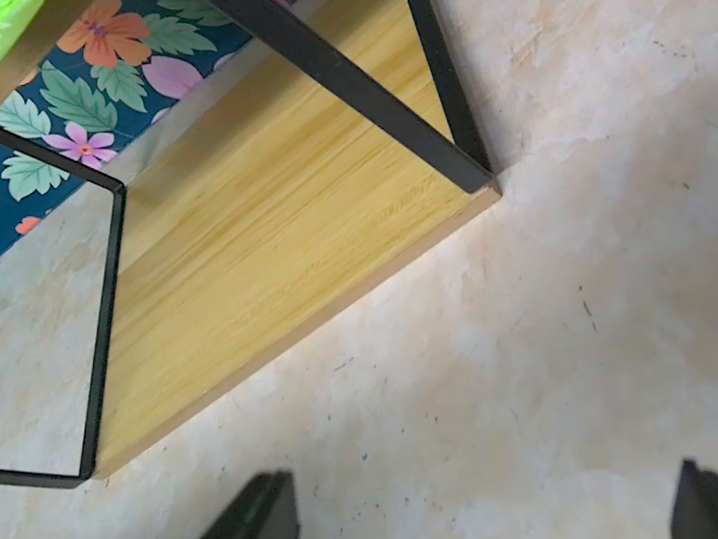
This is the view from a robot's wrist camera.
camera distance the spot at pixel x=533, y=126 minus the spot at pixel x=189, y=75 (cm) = -29.2
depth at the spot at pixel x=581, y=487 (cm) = 21.3
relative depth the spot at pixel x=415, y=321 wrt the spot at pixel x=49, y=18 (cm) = 11.1
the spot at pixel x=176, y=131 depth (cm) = 52.2
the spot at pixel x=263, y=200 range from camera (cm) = 37.8
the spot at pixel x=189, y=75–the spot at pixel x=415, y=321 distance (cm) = 37.0
